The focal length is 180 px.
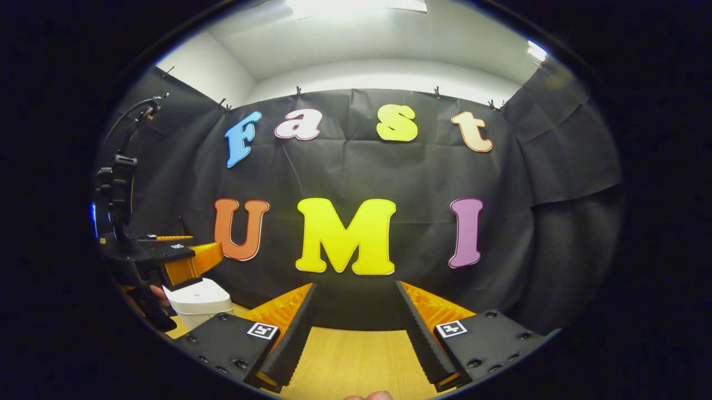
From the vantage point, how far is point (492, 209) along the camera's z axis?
0.578 meters

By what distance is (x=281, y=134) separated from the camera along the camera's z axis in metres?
0.734

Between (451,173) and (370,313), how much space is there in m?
0.703

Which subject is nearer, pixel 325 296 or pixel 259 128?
pixel 325 296

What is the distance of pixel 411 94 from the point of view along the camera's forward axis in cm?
78.1

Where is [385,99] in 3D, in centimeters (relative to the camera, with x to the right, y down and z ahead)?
(15.1, -64.5, 77.7)

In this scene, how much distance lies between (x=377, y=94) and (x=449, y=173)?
0.623m

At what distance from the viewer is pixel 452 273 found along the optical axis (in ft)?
1.791

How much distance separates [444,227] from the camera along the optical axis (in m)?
0.581

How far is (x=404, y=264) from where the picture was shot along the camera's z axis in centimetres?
56.7

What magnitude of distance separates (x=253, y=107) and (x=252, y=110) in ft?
0.134

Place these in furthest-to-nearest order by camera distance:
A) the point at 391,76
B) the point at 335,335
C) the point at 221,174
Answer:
the point at 391,76, the point at 221,174, the point at 335,335

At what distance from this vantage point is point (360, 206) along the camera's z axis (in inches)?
24.66

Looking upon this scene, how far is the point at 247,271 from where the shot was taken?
0.592 meters

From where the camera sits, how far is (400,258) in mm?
572

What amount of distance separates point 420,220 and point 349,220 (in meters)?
0.251

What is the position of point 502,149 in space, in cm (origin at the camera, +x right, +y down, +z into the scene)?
(75.1, -33.2, 64.7)

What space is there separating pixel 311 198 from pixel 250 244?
345mm

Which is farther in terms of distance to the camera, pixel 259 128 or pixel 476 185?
pixel 259 128

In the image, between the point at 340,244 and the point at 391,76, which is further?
the point at 391,76

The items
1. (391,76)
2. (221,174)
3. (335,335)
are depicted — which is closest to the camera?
(335,335)

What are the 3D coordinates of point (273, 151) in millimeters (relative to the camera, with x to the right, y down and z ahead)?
(-380, -283, 713)

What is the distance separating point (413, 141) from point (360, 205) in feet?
1.314
